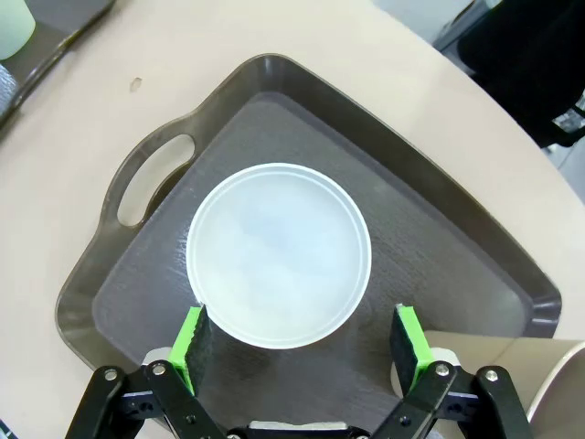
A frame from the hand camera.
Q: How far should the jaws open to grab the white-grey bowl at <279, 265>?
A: 112 millimeters.
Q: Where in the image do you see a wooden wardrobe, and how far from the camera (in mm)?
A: No wooden wardrobe in view, so I can't say.
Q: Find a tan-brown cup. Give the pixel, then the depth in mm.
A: <539, 384>, 97 millimeters
